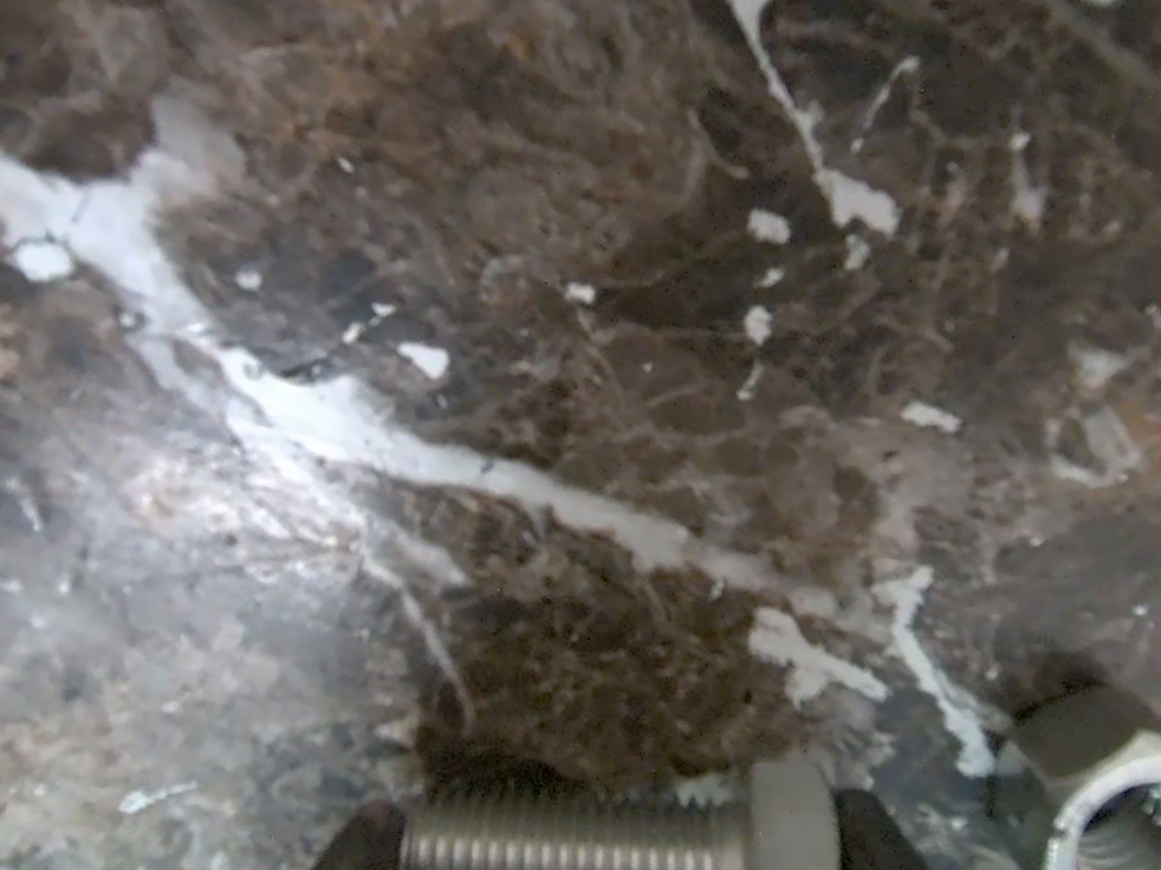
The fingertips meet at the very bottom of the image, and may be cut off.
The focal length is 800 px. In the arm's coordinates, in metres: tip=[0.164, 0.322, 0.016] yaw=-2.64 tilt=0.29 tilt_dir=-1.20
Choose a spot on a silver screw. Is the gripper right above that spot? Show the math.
Silver screw: pixel (589, 869)
Going straight down, the gripper lands at: (619, 841)
Gap right in the picture ≈ -0.004 m
Gap up in the picture ≈ 0.001 m
Picture right, in the arm's axes = (cos(yaw), sin(yaw)) = (cos(-2.64), sin(-2.64)) = (-0.877, -0.481)
Picture up, in the arm's axes = (-sin(yaw), cos(yaw)) = (0.481, -0.877)
Move = gap right × picture right + gap up × picture up = -0.004 × (-0.877, -0.481) + 0.001 × (0.481, -0.877) = (0.004, 0.001) m
New position = tip + move = (0.164, 0.322) + (0.004, 0.001) = (0.168, 0.323) m
Length of the move = √(0.004² + 0.001²) = 0.004 m
Lined up (within 0.02 m)? 0.004 < 0.02, so yes
